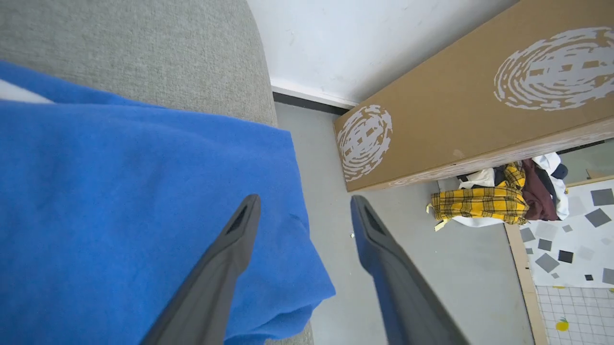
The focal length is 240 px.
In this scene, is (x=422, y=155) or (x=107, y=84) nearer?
(x=107, y=84)

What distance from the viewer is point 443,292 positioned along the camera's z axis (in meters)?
0.880

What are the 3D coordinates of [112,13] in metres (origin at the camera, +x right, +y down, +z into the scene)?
(-0.130, -0.119, 0.150)

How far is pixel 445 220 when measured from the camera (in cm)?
101.4

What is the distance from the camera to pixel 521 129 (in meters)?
0.378

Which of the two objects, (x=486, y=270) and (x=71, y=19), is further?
(x=486, y=270)

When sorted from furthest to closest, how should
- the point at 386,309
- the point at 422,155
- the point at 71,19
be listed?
the point at 422,155 → the point at 71,19 → the point at 386,309

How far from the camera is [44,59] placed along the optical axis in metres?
0.120

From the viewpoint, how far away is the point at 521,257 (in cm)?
117.5

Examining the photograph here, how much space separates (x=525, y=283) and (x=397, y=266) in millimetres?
1585

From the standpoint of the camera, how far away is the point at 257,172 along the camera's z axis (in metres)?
0.184

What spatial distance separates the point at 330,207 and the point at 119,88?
60.8 cm

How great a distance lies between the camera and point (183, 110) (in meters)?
0.154

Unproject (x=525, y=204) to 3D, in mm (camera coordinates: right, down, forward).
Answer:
(770, 50, 812)

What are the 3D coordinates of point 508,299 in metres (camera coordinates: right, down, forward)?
(0.983, 0.535, 1.120)

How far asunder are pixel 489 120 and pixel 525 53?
0.363 feet

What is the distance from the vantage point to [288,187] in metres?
0.196

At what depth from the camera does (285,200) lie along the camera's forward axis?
19.0cm

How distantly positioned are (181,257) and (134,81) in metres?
0.116

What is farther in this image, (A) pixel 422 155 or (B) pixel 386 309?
(A) pixel 422 155

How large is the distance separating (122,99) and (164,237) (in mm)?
84

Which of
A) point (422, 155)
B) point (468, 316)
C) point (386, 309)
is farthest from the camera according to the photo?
point (468, 316)

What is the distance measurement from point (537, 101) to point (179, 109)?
495mm
